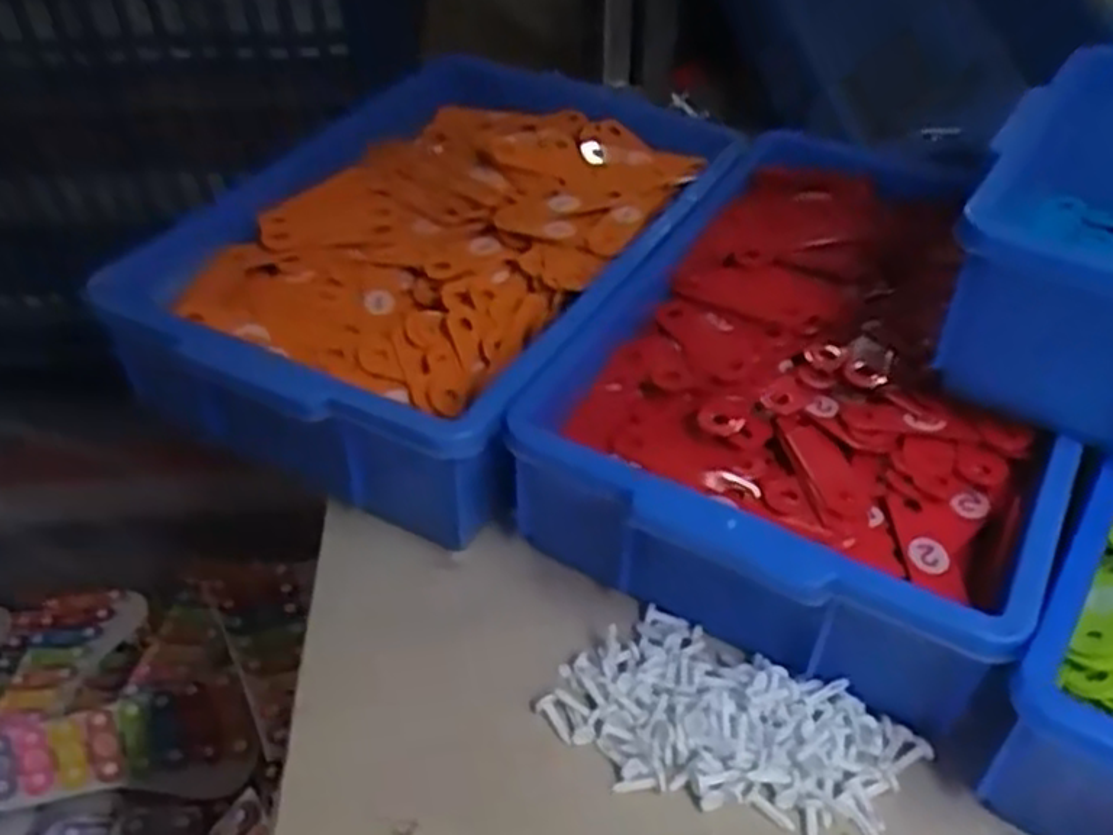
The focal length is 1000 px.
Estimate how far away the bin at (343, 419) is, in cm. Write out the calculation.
Edges: (90, 299), (740, 138)
Actual size: about 41.9 cm
Apparent size = sqrt((740 - 90)^2 + (299 - 138)^2) = 670 px
Depth = focal length * actual size / apparent size = 1000 * 41.9 / 670 = 62.5 cm
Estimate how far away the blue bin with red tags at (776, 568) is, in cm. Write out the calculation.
Edges: (521, 395), (1035, 631)
Actual size: about 31.5 cm
Apparent size = sqrt((1035 - 521)^2 + (631 - 395)^2) = 566 px
Depth = focal length * actual size / apparent size = 1000 * 31.5 / 566 = 55.7 cm
